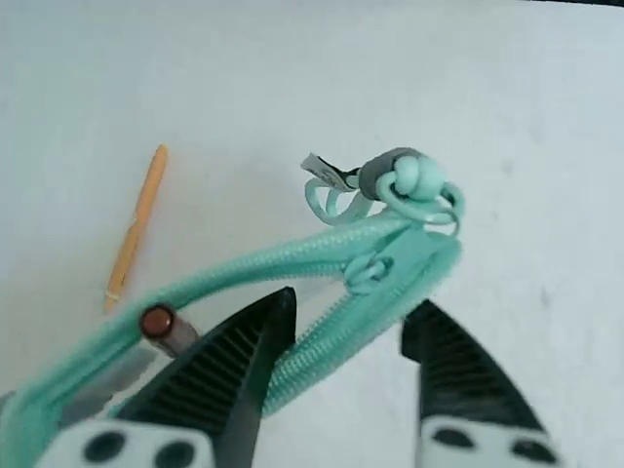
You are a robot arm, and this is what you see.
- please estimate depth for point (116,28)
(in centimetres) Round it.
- Roughly 39 centimetres from the viewpoint.
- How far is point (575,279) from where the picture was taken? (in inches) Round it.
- 12 inches from the camera.
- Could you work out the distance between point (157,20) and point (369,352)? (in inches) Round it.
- 13 inches or so.
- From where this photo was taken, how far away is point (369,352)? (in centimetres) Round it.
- Point (369,352) sits about 31 centimetres away.
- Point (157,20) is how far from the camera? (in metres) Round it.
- It's roughly 0.39 metres from the lens.
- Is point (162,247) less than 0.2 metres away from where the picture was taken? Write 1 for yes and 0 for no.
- 0
